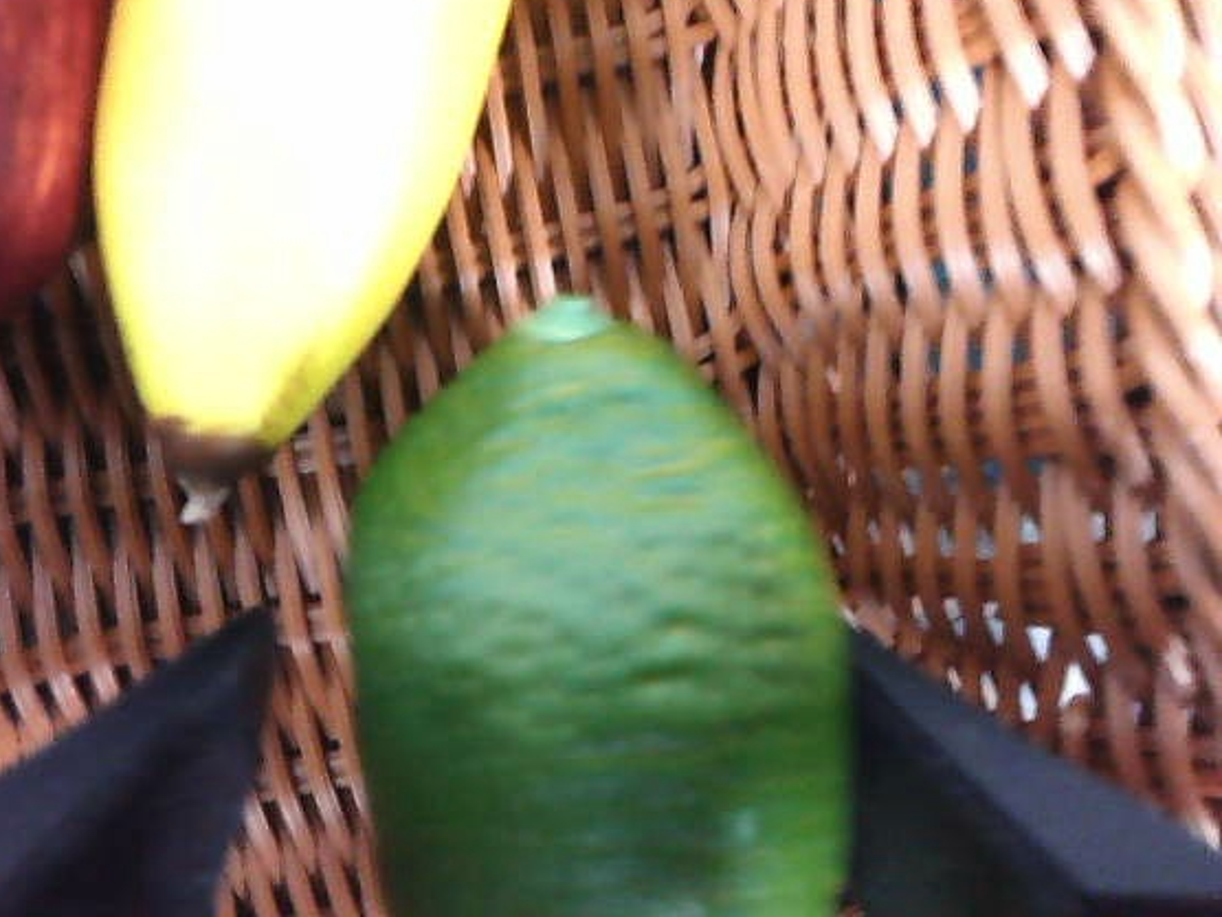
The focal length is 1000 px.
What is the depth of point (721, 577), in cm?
9.2
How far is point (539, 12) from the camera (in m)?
0.140
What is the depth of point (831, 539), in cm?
13.7
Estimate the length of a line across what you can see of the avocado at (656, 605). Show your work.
Physical span ≈ 4.9 cm
Edge pixels: (346, 605), (838, 605)
Span in the image = 838 - 346 = 492 px
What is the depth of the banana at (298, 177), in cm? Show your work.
Physical span ≈ 3.6 cm
Edge pixels: (94, 134), (445, 209)
Span in the image = √((445 - 94)² + (209 - 134)²) = 359 px
Depth = focal length × physical span / span in the image = 1000 × 3.6 / 359 = 10.0 cm
